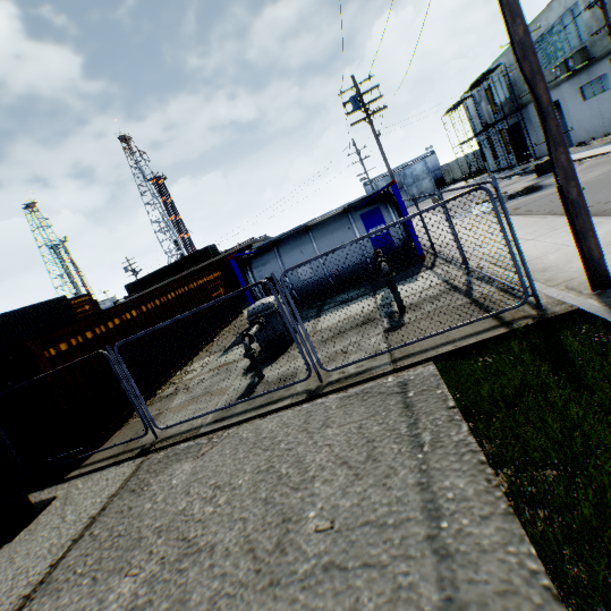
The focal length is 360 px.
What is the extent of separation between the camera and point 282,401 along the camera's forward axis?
21.9 ft

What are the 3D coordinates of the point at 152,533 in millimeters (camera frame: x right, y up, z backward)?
(-1564, -2306, -3674)

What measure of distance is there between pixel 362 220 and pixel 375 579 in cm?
1226

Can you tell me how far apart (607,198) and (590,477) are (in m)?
11.7

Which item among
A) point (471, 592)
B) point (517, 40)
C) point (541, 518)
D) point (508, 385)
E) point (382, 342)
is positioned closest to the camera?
point (471, 592)

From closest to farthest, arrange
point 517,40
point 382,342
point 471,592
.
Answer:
point 471,592 < point 517,40 < point 382,342

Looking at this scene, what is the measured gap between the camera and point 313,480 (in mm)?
3447

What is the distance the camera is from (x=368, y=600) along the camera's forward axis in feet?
7.29

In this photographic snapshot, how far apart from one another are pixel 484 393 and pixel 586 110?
106ft

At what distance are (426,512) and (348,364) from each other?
3982 millimetres

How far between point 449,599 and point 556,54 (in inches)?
1446

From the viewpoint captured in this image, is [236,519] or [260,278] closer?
[236,519]

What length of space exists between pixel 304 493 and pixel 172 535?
1.39m

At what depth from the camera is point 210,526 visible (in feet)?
11.2

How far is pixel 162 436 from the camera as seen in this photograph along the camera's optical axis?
7.51 meters

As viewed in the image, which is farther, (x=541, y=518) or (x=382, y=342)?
(x=382, y=342)

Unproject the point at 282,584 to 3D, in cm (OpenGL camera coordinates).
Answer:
(-17, -191, -255)

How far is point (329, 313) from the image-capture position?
38.1 feet

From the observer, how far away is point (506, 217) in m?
5.68

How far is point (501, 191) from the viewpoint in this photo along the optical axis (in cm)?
2446

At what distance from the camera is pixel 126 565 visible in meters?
3.38

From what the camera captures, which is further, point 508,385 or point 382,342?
point 382,342

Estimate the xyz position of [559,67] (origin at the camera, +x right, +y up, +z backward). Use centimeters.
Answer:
(1777, 1679, -2605)
